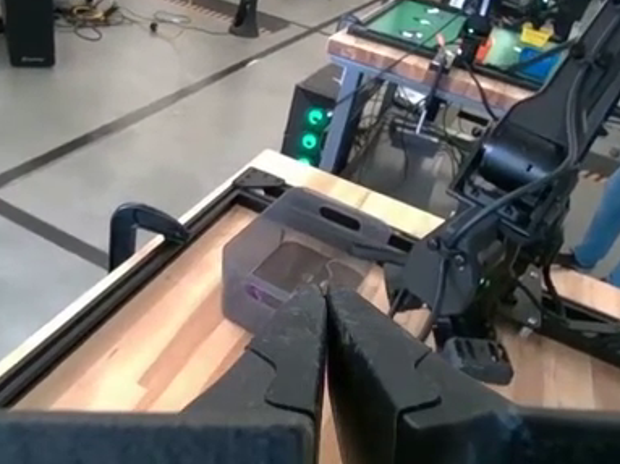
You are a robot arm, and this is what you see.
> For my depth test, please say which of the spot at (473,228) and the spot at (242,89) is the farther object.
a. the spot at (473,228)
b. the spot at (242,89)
b.
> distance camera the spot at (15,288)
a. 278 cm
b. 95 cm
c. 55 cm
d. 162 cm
d.
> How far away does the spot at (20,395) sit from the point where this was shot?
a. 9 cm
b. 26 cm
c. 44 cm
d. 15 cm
c.
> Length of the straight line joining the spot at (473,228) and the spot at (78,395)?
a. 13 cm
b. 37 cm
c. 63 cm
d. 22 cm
b.
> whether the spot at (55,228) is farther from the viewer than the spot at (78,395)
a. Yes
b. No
a.
